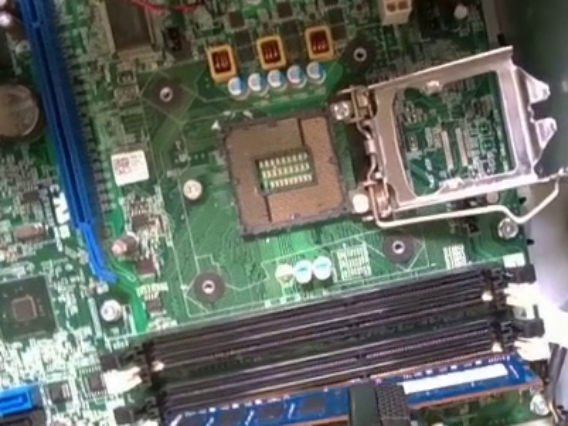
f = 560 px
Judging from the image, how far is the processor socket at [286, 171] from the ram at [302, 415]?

approximately 0.089 m

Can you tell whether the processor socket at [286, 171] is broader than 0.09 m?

no

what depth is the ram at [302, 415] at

approximately 0.192 m

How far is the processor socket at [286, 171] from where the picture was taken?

approximately 0.215 m

